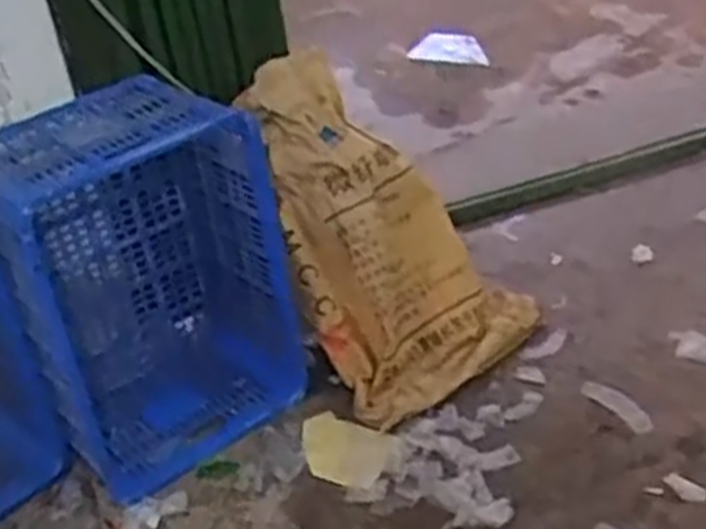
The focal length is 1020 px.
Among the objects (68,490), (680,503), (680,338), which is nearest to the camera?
(680,503)

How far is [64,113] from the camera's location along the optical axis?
5.330 feet

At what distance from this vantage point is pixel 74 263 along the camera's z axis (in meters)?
1.83

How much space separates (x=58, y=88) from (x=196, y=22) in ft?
0.84

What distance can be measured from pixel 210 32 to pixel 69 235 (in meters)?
0.43

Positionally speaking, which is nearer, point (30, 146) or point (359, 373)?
point (30, 146)

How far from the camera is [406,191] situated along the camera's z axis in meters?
1.87

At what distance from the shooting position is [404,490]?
165.8 centimetres

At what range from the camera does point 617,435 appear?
171.1 centimetres

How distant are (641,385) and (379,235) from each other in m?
0.53

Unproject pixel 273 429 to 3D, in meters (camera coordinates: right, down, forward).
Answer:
(-0.140, 0.290, 1.793)

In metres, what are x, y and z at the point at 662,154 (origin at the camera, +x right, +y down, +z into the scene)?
(0.689, -0.245, 2.247)

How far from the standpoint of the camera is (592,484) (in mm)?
1645

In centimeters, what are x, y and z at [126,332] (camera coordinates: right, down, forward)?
(-42.7, 12.8, 192.3)

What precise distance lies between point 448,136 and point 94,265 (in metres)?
1.18

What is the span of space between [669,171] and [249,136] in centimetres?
104.5

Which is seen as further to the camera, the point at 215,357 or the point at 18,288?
the point at 215,357

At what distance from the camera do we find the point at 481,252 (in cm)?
211.8

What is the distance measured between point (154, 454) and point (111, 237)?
0.40 metres

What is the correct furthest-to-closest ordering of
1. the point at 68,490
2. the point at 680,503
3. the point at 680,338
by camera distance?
the point at 680,338
the point at 68,490
the point at 680,503

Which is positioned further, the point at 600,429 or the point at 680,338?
the point at 680,338

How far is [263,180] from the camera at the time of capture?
5.346 feet

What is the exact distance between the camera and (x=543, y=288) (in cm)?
199.1
